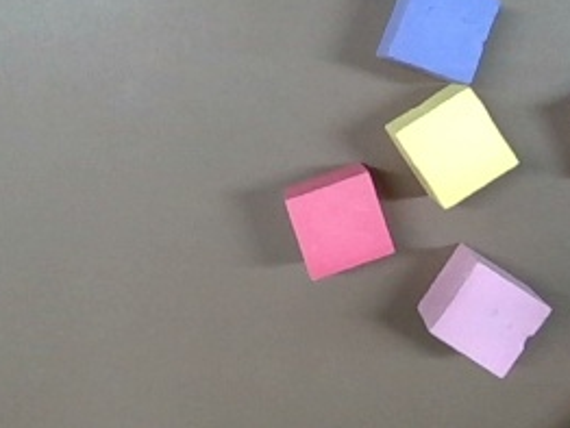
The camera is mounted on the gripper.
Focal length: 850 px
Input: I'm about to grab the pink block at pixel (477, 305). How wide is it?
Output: 7.2 centimeters.
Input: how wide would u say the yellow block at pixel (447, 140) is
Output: 6.1 centimeters.
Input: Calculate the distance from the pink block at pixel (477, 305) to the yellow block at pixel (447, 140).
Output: 11.6 centimeters.
